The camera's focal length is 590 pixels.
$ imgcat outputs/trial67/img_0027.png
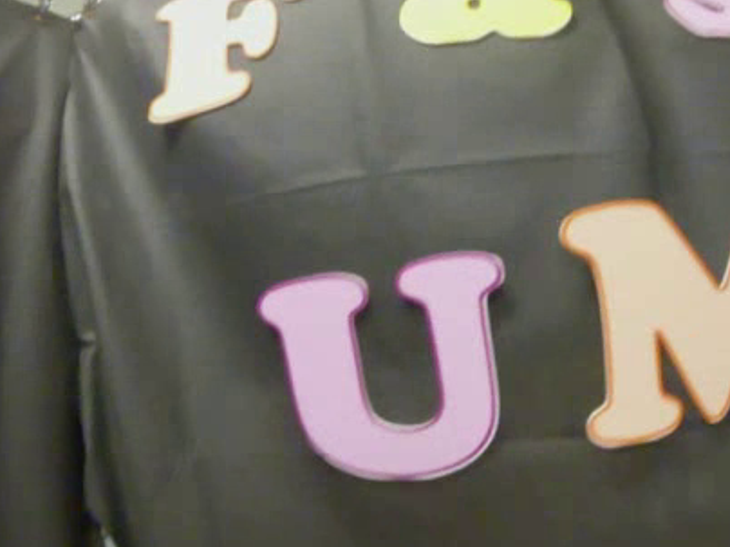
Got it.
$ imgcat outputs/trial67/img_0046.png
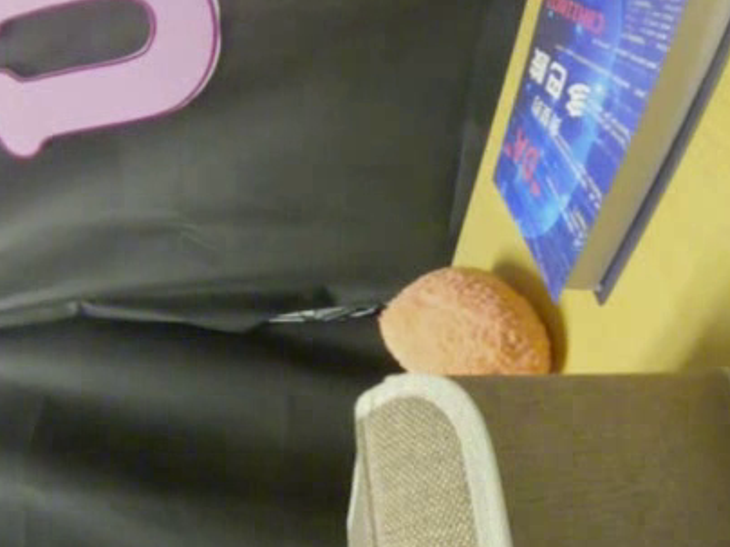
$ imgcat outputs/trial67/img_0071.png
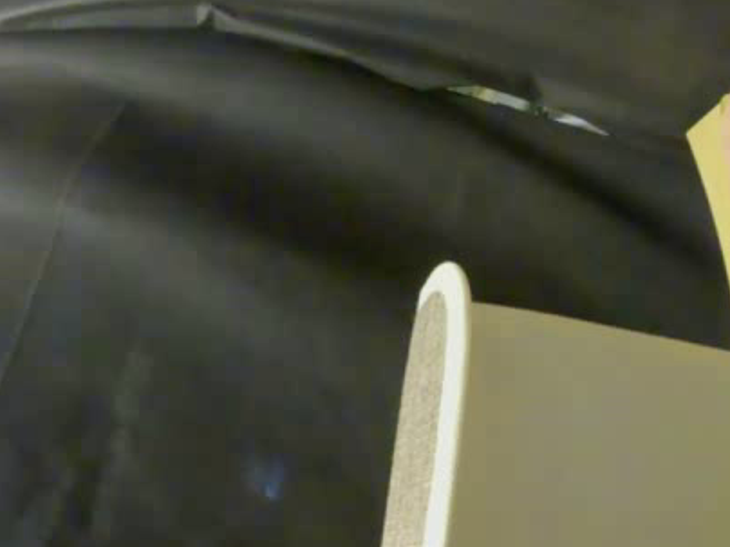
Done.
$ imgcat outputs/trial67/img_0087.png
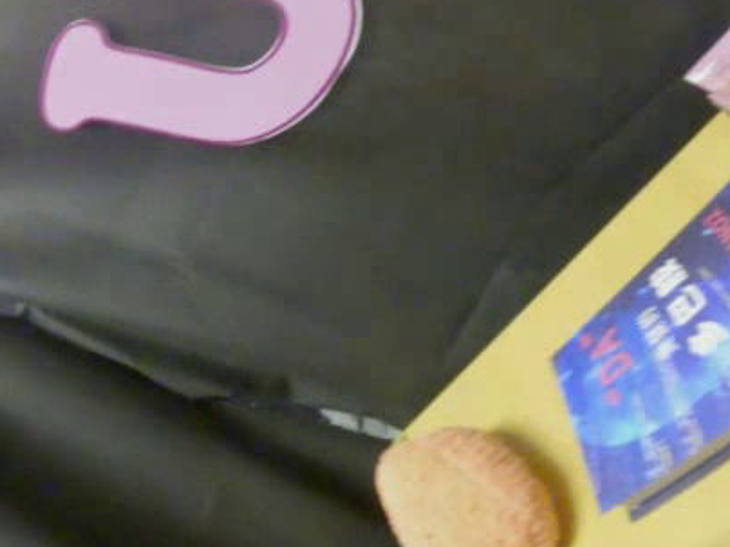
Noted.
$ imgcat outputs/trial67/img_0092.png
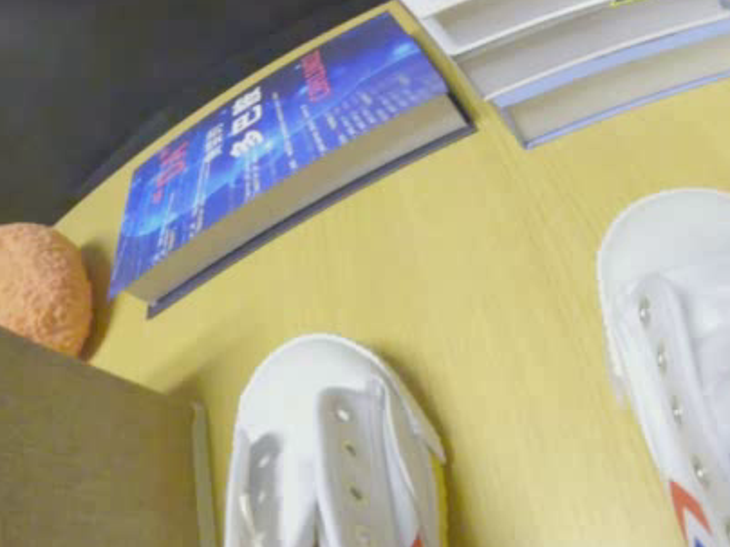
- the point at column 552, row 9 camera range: 0.260 m
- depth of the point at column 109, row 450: 0.242 m
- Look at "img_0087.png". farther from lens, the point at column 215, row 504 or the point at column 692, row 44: the point at column 215, row 504
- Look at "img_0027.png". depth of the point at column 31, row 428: 0.712 m
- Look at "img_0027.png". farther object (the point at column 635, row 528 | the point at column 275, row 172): the point at column 275, row 172
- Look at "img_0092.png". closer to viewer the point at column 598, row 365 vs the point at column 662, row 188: the point at column 598, row 365
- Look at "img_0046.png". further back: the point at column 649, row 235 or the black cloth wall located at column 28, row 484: the black cloth wall located at column 28, row 484
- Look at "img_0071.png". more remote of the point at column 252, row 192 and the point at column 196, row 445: the point at column 252, row 192
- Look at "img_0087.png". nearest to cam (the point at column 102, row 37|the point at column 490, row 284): the point at column 102, row 37
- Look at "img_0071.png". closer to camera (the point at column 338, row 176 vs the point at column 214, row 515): the point at column 214, row 515
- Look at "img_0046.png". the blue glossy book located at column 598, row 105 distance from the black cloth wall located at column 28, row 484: 0.803 m
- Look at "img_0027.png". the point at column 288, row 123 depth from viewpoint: 0.812 m
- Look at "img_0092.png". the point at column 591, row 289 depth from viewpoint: 0.240 m
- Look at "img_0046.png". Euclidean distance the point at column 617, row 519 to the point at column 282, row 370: 0.666 m
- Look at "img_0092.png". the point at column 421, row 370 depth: 0.260 m
